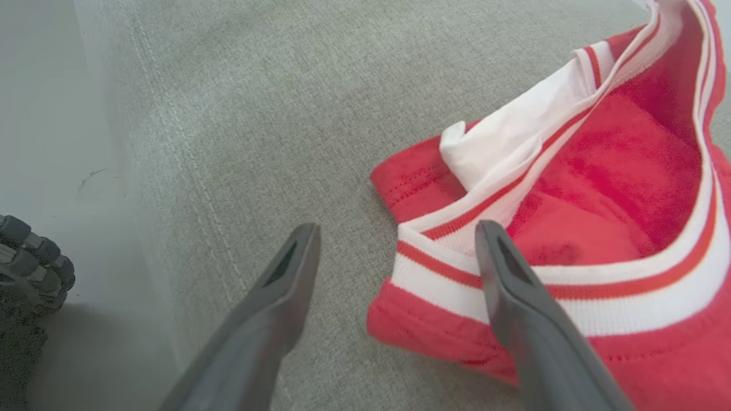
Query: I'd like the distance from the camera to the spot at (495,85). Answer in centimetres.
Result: Looks like 18.4 cm.
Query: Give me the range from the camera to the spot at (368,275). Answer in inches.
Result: Roughly 5.5 in from the viewpoint.
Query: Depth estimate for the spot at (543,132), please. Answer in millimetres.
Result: Maybe 149 mm.
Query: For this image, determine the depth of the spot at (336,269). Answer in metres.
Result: That's 0.143 m.
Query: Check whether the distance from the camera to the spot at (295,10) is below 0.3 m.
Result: yes
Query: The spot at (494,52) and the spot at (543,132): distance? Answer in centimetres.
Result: I get 7.1 cm.
